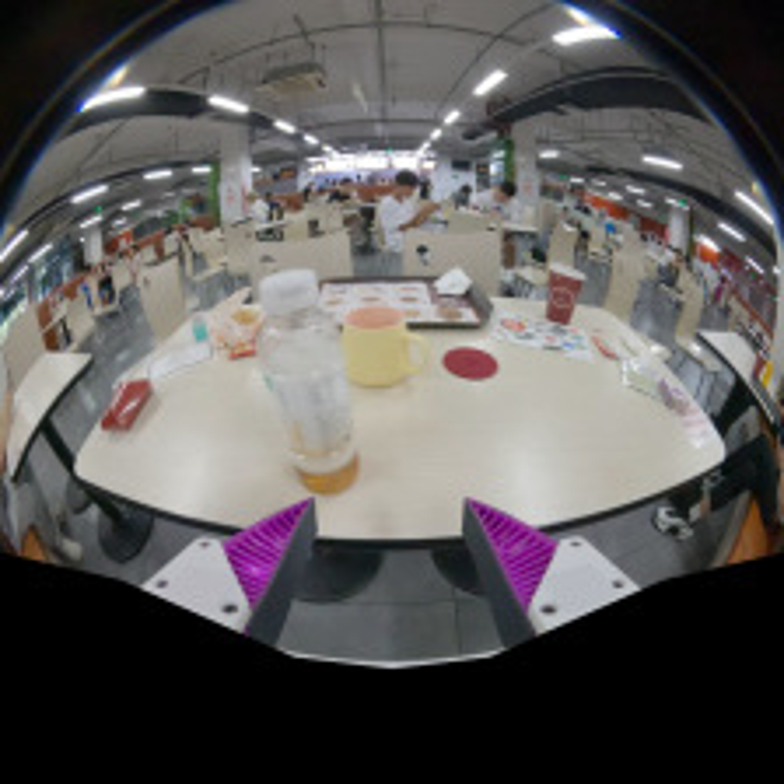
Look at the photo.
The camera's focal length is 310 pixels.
If a photographer sorted just the yellowish cup at [376, 341] and the bottle at [299, 351] into near and far layers, would the yellowish cup at [376, 341] go in the foreground or the background?
a: the background
b: the foreground
Answer: a
Seen from the camera, does reaching the yellowish cup at [376, 341] from its right put the hand between the dark red paper cup at [565, 281] and the yellowish cup at [376, 341]?
a: no
b: yes
Answer: b
In Hebrew reading order, which of the dark red paper cup at [565, 281] or the bottle at [299, 351] would be read last?
a: the dark red paper cup
b: the bottle
Answer: b
